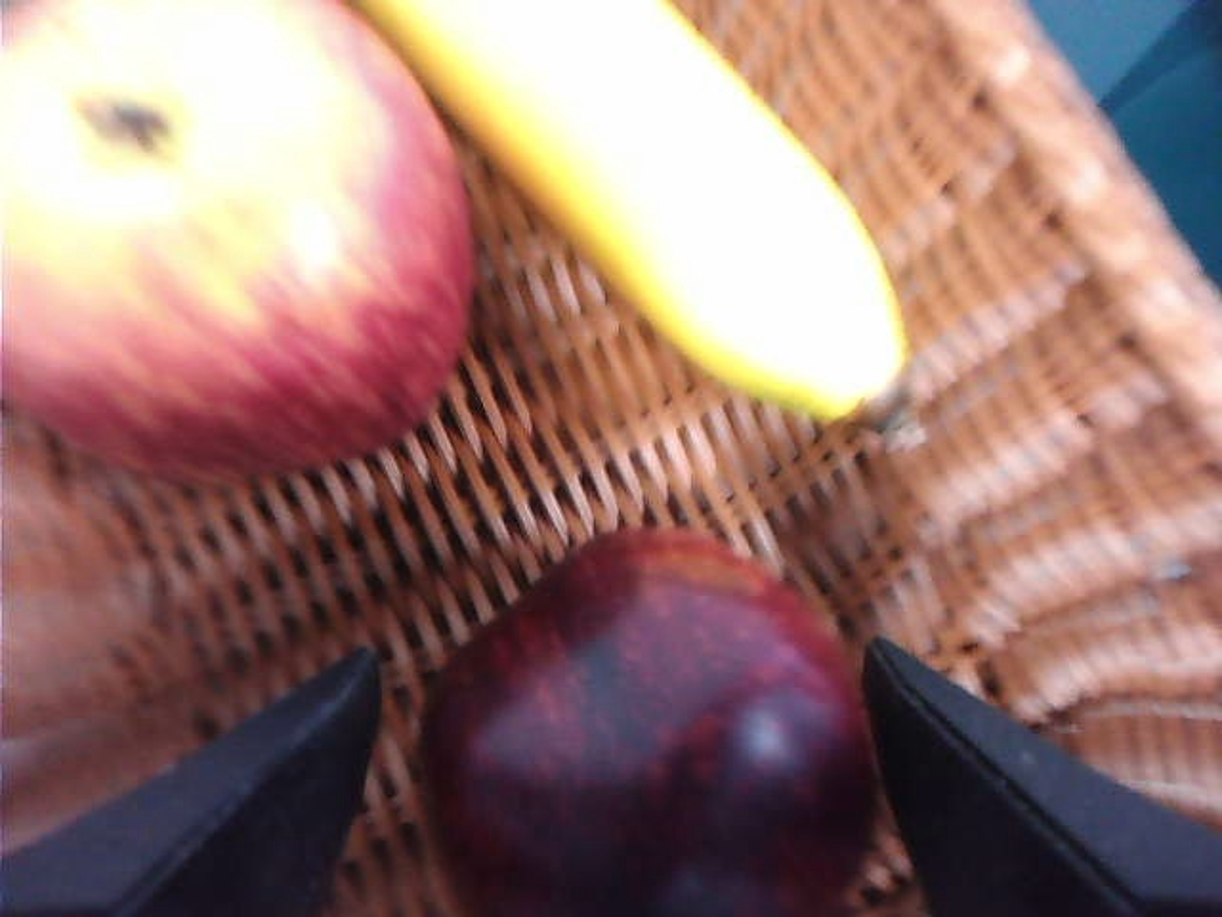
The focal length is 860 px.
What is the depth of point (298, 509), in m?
0.161
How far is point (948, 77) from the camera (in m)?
0.132
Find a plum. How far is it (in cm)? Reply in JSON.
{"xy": [648, 734], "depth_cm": 9.8}
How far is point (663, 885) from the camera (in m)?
0.097
